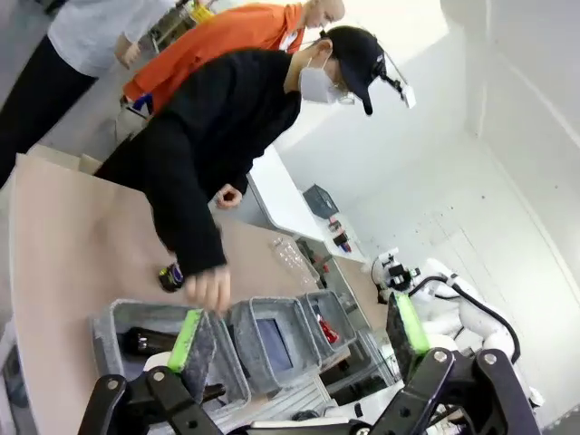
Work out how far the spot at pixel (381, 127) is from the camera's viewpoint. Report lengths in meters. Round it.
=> 2.8 m.
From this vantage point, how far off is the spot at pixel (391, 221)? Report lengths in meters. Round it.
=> 3.8 m.
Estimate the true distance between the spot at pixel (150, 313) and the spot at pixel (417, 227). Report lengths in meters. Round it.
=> 3.5 m.
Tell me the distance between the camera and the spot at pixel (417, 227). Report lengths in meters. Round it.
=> 3.6 m.
